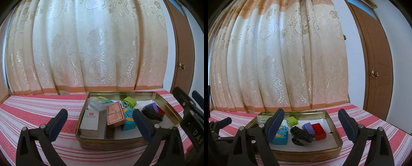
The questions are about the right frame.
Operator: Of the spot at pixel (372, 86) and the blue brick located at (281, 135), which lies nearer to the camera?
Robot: the blue brick located at (281, 135)
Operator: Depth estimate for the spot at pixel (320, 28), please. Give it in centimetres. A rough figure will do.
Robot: 34 centimetres
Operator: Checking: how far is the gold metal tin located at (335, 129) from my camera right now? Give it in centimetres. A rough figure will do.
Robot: 19 centimetres
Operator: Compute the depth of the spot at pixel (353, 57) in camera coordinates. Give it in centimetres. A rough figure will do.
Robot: 51 centimetres
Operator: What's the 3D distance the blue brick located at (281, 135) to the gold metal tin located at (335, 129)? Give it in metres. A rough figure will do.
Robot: 0.15 metres
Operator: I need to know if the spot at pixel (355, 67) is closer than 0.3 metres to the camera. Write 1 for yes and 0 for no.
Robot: 0
